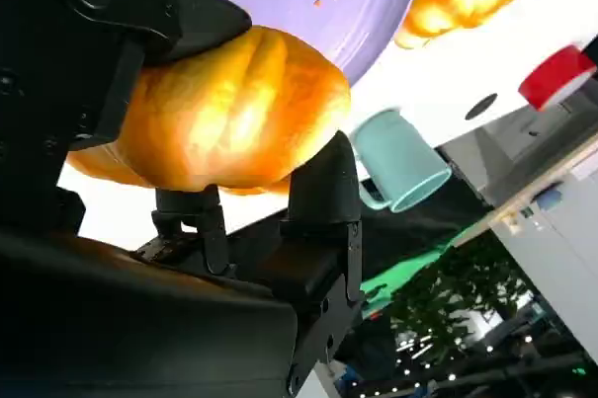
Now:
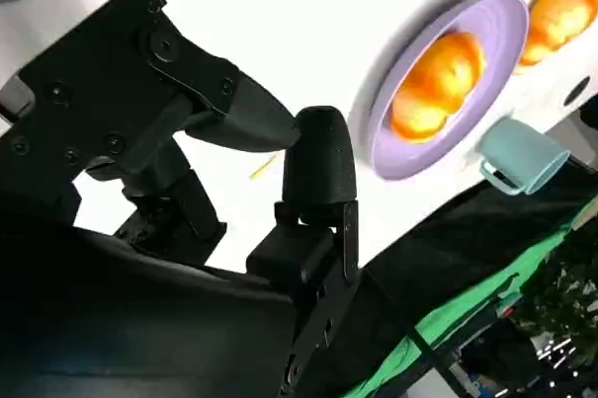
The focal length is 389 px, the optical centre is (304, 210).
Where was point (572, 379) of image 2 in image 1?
[423, 371]
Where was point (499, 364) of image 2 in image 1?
[362, 356]
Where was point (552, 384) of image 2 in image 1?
[406, 372]
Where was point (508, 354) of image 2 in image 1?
[372, 347]
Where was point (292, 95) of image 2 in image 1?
out of view
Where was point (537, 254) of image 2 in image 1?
[406, 270]
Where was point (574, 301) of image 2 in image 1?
[440, 308]
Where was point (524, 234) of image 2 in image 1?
[400, 247]
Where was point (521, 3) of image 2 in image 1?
out of view
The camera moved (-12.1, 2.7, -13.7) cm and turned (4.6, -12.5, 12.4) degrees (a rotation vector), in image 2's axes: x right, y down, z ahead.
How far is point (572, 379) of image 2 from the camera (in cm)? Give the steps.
Same point in image 1: (423, 371)
Lens distortion: small
Without the rotation = (423, 371) rotated by (-4.6, 12.5, -12.4) degrees = (573, 385)
Shift in y = 385 - 379 = 6 px, too small to triangulate
Depth by eye ≈ 516.7 cm
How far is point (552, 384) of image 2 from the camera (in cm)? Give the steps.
Same point in image 1: (406, 372)
Lens distortion: small
Without the rotation = (406, 372) rotated by (-4.6, 12.5, -12.4) degrees = (552, 389)
Shift in y = 389 - 384 = 5 px, too small to triangulate
Depth by eye ≈ 528.6 cm
